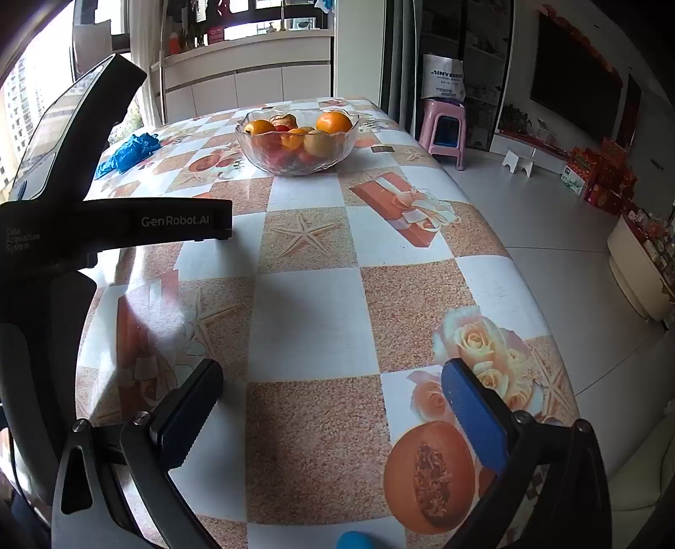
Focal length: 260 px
Q1. Which has the lower depth value, the point at column 119, row 354 or the point at column 123, row 228?
A1. the point at column 123, row 228

Q2. Judging from the image, how far is the point at column 465, row 163 from the point at column 123, row 228? Round it.
A2. 2.08 m

Q3. Can you see whether the point at column 432, row 75 or the point at column 337, row 212 is farther from the camera?
A3. the point at column 432, row 75

Q4. depth of the point at column 465, row 163
Round it.
A4. 1.60 m

